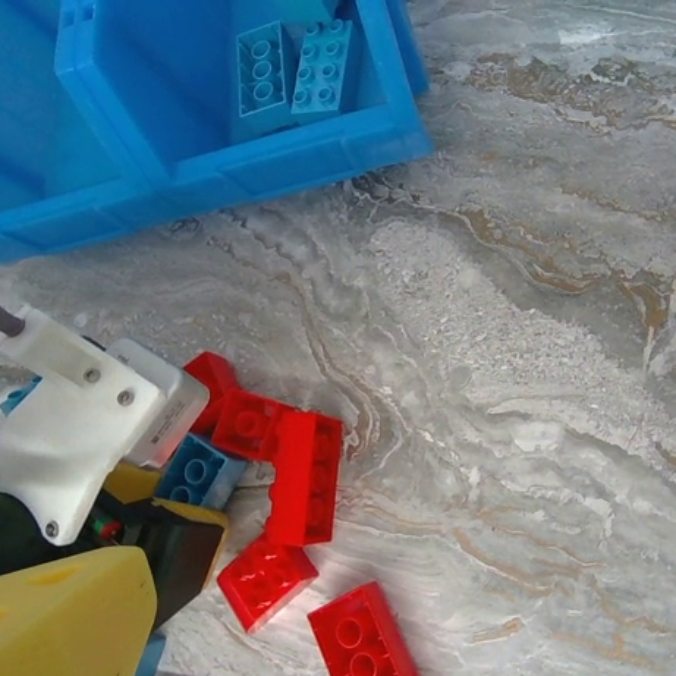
Aligning the TCP with the blue tray at pixel <96, 106> requires a shift to the left.
Pointing the fingers straight at the small blue brick at pixel <327, 74> calls for a shift of 6 cm to the left and 8 cm up.
Moving straight along its axis, the tool tip reaches the level of the blue tray at pixel <96, 106> after 24 cm.
In the gripper's forward direction, the gap from the tips to the small blue brick at pixel <327, 74> measures 31 cm.
For pointing at the blue tray at pixel <96, 106>, the required shift in the wrist image is up.
